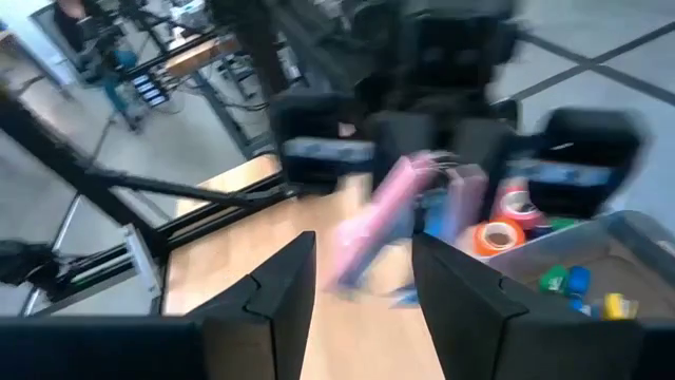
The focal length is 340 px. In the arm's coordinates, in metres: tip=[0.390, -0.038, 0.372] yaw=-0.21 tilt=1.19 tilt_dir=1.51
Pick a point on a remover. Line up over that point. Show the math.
Remover: at (380, 215)
Spot straight below the gripper: (368, 247)
Offset right in the image ≈ 0.007 m
Offset up in the image ≈ 0.005 m
Image right, in the arm's axes = (cos(yaw), sin(yaw)) = (cos(-0.21), sin(-0.21)) = (0.978, -0.208)
Image up, in the arm's axes = (-sin(yaw), cos(yaw)) = (0.208, 0.978)
Move = offset right × image right + offset up × image up = 0.007 × (0.978, -0.208) + 0.005 × (0.208, 0.978) = (0.008, 0.003) m
Goal = tip + move = (0.390, -0.038) + (0.008, 0.003) = (0.398, -0.035) m
Distance to move = √(0.008² + 0.003²) = 0.009 m
Lined up before moving (within 0.02 m)? 0.009 < 0.02, so yes
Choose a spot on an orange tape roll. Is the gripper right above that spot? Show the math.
Orange tape roll: at (496, 234)
Spot straight below the gripper: (368, 247)
Offset right in the image ≈ 0.103 m
Offset up in the image ≈ 0.239 m
Image right, in the arm's axes = (cos(yaw), sin(yaw)) = (cos(-0.21), sin(-0.21)) = (0.978, -0.208)
Image up, in the arm's axes = (-sin(yaw), cos(yaw)) = (0.208, 0.978)
Move = offset right × image right + offset up × image up = 0.103 × (0.978, -0.208) + 0.239 × (0.208, 0.978) = (0.150, 0.212) m
Goal = tip + move = (0.390, -0.038) + (0.150, 0.212) = (0.540, 0.174) m
Distance to move = √(0.150² + 0.212²) = 0.260 m
Lined up (within 0.02 m)? 0.260 ≥ 0.02, so no
